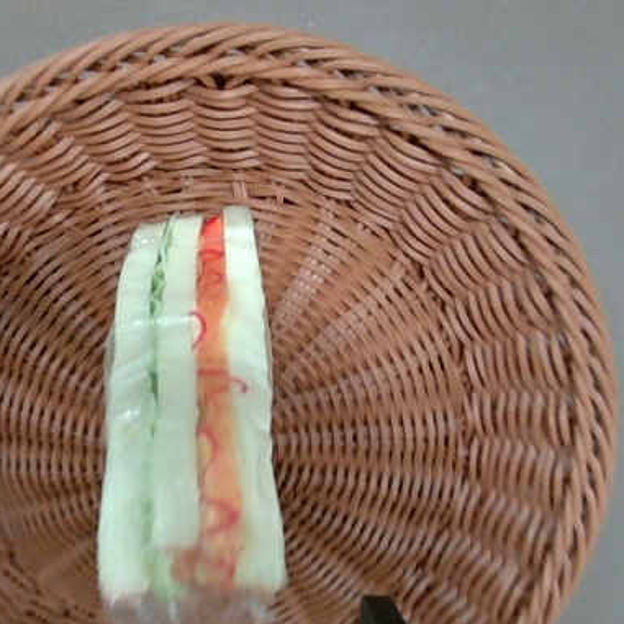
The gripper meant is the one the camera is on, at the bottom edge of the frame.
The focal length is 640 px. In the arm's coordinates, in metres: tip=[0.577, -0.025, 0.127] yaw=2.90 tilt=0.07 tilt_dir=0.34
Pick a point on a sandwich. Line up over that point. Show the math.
Sandwich: at (189, 428)
Where the gripper would land: (176, 605)
Gap right in the image: about 0.002 m
Gap up in the image: about 0.041 m
Image right, in the arm's axes = (cos(yaw), sin(yaw)) = (cos(2.90), sin(2.90)) = (-0.971, 0.239)
Image up, in the arm's axes = (-sin(yaw), cos(yaw)) = (-0.239, -0.971)
Move = gap right * image right + gap up * image up = 0.002 * (-0.971, 0.239) + 0.041 * (-0.239, -0.971) = (-0.012, -0.039) m
New position = tip + move = (0.577, -0.025) + (-0.012, -0.039) = (0.565, -0.064) m
Length of the move = sqrt((-0.012)^2 + (-0.039)^2) = 0.041 m
Already lined up (within 0.02 m)? 0.041 >= 0.02, so no
